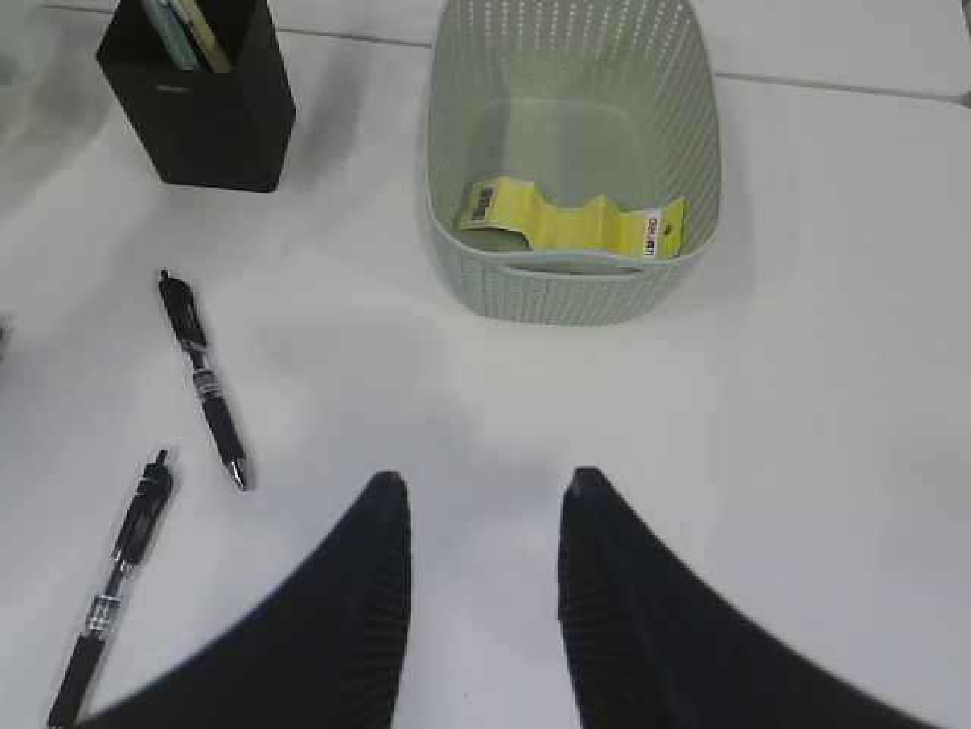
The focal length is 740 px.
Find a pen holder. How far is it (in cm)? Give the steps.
Location: (214, 129)
Edges: (117, 96), (292, 96)
Apparent size = 292 - 117 = 175 px
Actual size ≈ 10.9 cm
Distance = focal length * actual size / apparent size = 740 * 10.9 / 175 = 46.1 cm
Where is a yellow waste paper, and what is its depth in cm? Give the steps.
Location: (504, 204)
Edges: (468, 206), (680, 233)
Apparent size = sqrt((680 - 468)^2 + (233 - 206)^2) = 214 px
Actual size ≈ 13.0 cm
Distance = focal length * actual size / apparent size = 740 * 13.0 / 214 = 45.0 cm
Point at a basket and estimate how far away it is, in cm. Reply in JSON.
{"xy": [584, 97], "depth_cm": 51.8}
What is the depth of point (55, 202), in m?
0.475
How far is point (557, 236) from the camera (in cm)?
46.8
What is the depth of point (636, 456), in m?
0.405
